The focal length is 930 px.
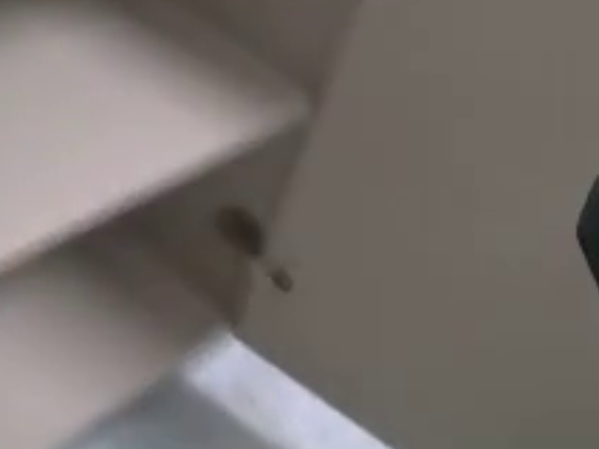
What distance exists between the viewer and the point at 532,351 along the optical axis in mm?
757

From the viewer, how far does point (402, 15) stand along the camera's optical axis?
688mm

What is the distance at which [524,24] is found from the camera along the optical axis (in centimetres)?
63.3

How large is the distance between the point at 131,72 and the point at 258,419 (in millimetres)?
439

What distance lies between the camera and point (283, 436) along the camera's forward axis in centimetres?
99.3

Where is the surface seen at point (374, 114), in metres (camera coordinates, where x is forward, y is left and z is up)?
(0.733, -0.055, 0.085)

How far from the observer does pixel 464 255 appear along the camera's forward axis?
0.745 metres

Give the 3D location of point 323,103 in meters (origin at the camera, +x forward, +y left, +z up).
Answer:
(0.761, -0.017, 0.098)

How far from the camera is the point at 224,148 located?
0.686m

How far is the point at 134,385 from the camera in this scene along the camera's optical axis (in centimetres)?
84.2

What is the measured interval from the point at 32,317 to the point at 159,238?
0.543ft

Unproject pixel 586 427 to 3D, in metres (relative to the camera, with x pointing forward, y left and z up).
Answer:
(0.765, -0.227, -0.164)

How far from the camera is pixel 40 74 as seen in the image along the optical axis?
0.684 m

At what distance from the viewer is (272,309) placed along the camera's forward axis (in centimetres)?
89.9

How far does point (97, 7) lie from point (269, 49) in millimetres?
152

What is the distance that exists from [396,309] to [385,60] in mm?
221
